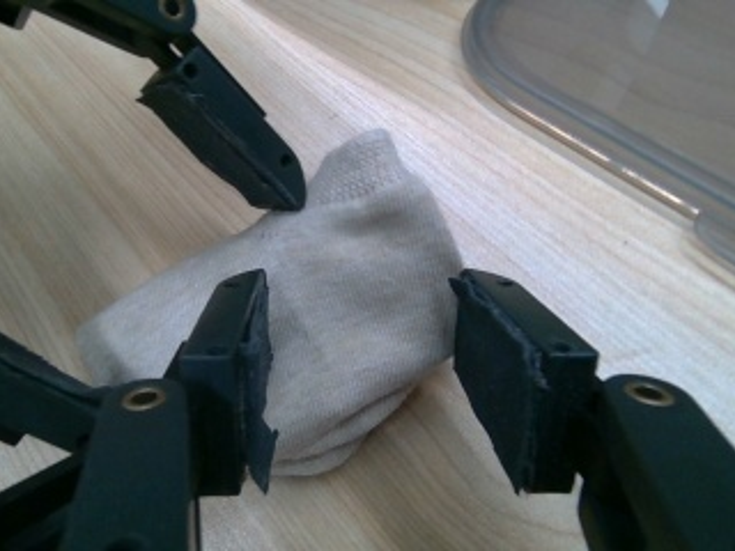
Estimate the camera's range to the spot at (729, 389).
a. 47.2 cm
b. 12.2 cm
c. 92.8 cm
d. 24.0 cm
b
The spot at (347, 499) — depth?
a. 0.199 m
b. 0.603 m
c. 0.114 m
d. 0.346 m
c
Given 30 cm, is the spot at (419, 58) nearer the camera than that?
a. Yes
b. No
a
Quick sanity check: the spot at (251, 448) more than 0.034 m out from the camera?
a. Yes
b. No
a
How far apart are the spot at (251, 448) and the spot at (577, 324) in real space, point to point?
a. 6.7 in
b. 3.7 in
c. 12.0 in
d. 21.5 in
b
